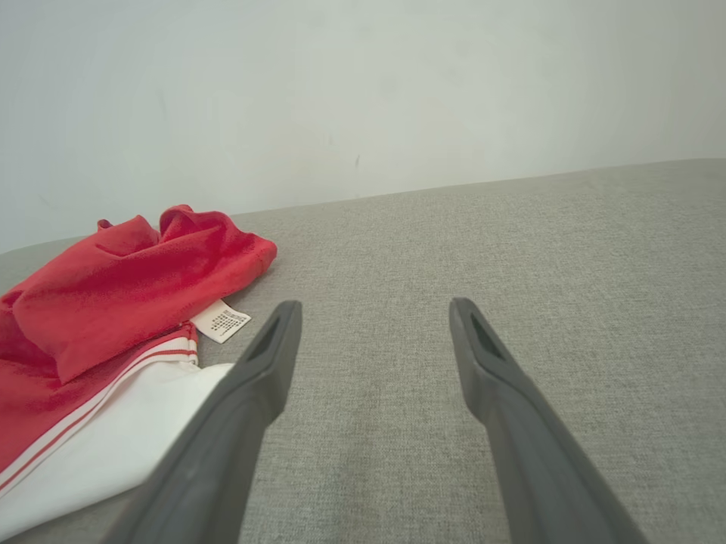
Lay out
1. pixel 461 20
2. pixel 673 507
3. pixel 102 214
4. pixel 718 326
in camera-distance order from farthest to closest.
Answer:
pixel 102 214, pixel 461 20, pixel 718 326, pixel 673 507

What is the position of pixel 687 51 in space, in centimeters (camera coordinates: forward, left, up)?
(43.2, -40.3, 27.6)

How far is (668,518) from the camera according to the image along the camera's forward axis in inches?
4.55

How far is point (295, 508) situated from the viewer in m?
0.150

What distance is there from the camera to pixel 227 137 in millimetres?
592

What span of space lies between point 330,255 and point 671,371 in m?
0.236

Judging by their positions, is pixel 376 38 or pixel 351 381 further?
pixel 376 38

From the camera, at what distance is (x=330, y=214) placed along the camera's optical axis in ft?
1.295

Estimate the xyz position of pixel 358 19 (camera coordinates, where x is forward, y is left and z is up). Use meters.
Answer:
(0.485, 0.004, 0.319)

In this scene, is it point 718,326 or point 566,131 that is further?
point 566,131

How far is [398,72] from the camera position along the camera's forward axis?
19.96 inches

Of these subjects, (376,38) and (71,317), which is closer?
(71,317)

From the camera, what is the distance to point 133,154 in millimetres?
632

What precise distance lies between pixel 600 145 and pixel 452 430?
20.38 inches

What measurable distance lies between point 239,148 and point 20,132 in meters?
0.386

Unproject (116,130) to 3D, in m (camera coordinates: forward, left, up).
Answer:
(0.616, 0.388, 0.224)

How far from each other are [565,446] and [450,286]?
7.14 inches

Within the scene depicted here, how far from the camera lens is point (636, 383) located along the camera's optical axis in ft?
0.521

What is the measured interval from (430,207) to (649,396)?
249 mm

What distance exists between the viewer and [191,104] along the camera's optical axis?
575mm

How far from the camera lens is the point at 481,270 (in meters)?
0.250

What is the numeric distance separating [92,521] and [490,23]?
58.9 cm

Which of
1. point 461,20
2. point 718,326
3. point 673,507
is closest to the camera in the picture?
point 673,507
